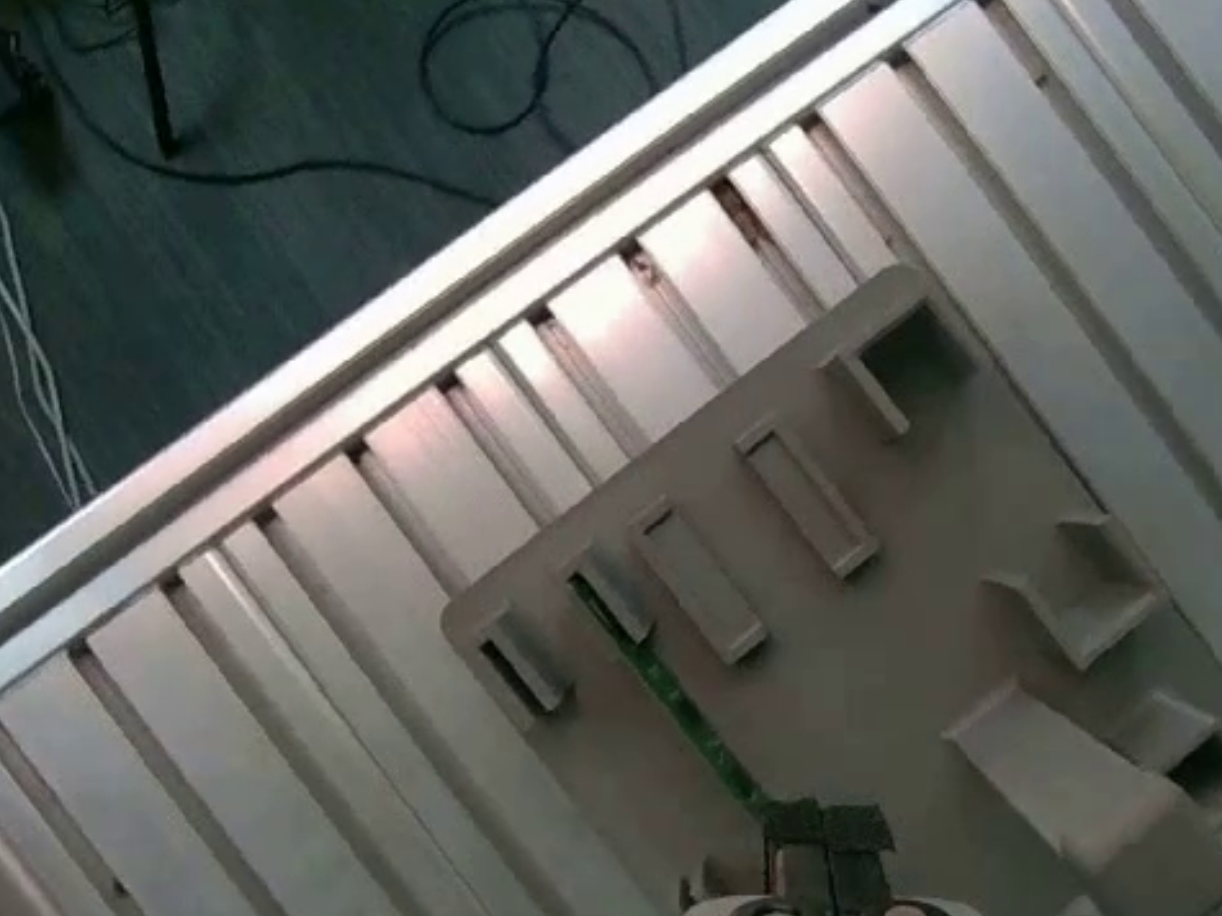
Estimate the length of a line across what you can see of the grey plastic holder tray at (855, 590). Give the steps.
Physical size: about 19.5 cm
Edge pixels: (663, 882), (1122, 533)
Size in the image = sqrt((1122 - 663)^2 + (882 - 533)^2) = 577 px
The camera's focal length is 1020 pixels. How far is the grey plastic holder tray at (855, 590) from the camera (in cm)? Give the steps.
Depth = focal length * physical size / size in the image = 1020 * 19.5 / 577 = 34.5 cm
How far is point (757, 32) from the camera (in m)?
0.365
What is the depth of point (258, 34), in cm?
119.0
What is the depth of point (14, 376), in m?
1.184
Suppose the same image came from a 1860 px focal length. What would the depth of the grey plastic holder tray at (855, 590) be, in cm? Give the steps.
Depth = focal length * physical size / size in the image = 1860 * 19.5 / 577 = 62.9 cm
